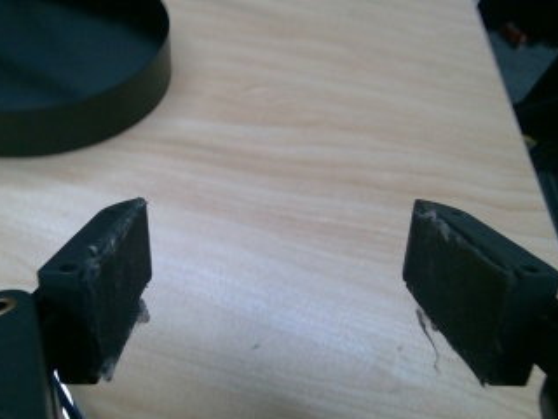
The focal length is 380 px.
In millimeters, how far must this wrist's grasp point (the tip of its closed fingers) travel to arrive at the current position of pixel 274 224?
65

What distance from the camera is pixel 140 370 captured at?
129 mm

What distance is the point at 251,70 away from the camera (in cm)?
25.1

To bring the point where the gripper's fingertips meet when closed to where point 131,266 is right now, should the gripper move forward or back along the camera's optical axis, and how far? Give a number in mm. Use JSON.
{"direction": "back", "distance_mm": 28}

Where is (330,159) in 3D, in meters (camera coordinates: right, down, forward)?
(0.028, -0.027, 0.212)

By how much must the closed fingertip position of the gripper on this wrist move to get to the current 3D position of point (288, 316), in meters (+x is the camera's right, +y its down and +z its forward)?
(0.004, 0.036, 0.039)

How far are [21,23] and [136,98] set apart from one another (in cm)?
12.7

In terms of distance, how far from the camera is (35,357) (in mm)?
50

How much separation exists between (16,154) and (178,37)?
0.465 feet

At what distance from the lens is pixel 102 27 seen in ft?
0.815

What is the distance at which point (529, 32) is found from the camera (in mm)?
1856

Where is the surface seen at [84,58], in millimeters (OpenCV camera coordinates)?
(-122, -95, 227)

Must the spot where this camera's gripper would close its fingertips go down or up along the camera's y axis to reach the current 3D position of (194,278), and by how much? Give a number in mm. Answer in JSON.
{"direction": "down", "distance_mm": 22}

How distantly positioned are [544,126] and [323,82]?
129.2 cm

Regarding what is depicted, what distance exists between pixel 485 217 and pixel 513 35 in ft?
6.831

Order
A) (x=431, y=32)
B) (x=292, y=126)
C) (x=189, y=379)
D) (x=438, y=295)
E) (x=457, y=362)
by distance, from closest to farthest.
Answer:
(x=438, y=295)
(x=189, y=379)
(x=457, y=362)
(x=292, y=126)
(x=431, y=32)

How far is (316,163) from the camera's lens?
20.8cm

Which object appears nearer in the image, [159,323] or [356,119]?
[159,323]

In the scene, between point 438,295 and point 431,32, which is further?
point 431,32

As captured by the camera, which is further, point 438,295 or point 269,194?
point 269,194

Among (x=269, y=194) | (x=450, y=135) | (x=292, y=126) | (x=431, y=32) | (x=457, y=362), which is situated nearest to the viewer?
(x=457, y=362)

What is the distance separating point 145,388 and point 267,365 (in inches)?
1.71

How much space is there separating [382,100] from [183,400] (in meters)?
0.213

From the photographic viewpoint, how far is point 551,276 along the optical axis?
0.069m

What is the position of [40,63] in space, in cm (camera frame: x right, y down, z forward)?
(-14.4, -8.9, 21.7)

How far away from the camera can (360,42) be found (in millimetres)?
297

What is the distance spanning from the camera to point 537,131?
1.276 m
